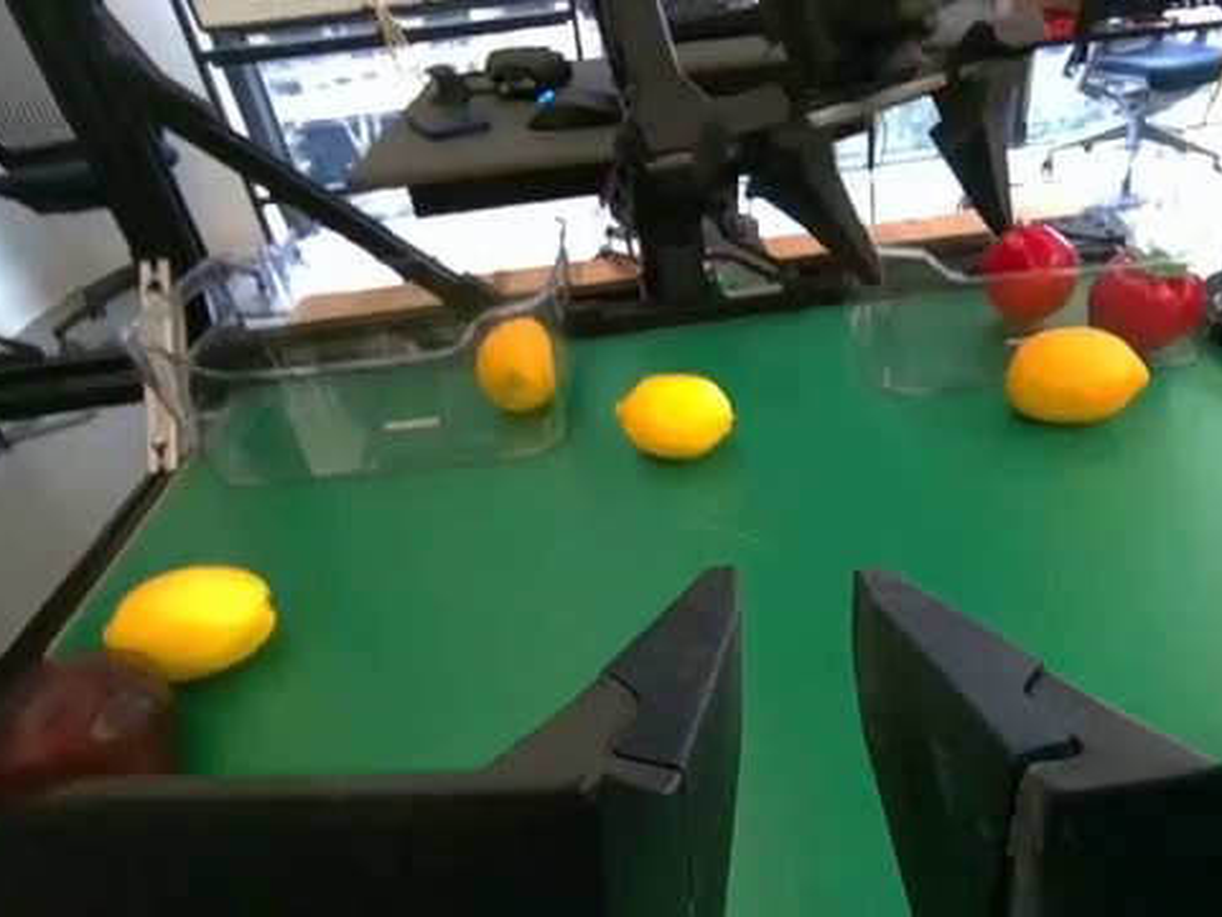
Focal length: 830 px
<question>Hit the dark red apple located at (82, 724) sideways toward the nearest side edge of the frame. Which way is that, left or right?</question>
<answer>left</answer>
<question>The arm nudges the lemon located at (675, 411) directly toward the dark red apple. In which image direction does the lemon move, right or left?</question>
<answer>left</answer>
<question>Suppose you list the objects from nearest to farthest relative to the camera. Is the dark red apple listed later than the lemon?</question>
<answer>no</answer>
